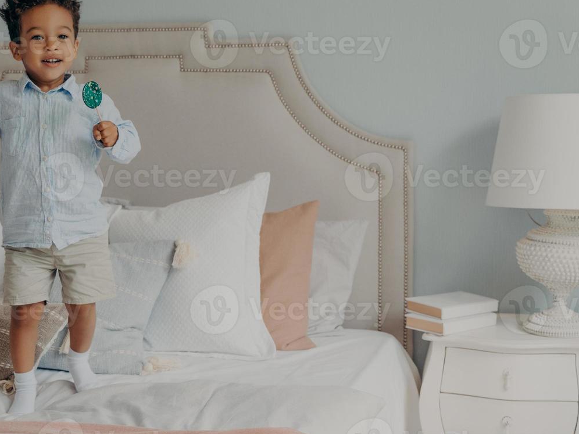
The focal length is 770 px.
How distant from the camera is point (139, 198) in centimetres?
258

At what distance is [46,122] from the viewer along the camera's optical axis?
1.69 meters

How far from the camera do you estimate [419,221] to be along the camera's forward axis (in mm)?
2458

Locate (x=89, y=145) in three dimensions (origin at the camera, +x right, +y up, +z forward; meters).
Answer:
(-0.45, 0.16, 1.72)

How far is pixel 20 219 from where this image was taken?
169 cm

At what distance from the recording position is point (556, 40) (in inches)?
91.8

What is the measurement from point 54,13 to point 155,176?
3.30ft

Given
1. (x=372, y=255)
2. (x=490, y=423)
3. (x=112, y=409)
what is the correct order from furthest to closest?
1. (x=372, y=255)
2. (x=490, y=423)
3. (x=112, y=409)

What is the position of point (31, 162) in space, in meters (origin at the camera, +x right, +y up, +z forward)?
(-0.58, 0.12, 1.68)

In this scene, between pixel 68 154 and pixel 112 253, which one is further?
pixel 112 253

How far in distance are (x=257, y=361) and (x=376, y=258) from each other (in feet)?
1.95

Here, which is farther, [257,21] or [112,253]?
[257,21]

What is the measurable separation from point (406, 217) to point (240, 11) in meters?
0.87

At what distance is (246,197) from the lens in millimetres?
2193

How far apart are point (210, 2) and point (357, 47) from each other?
521mm

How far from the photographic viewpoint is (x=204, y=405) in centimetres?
159

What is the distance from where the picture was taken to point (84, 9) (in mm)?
2640

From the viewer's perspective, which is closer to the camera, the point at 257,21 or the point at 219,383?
the point at 219,383

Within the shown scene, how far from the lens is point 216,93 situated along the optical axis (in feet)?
8.20

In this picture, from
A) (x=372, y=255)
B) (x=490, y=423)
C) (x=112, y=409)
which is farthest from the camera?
(x=372, y=255)

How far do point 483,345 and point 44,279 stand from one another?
3.74ft

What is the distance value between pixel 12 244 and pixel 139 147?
36cm

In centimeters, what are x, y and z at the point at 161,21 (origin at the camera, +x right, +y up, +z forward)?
(-44, 67, 258)
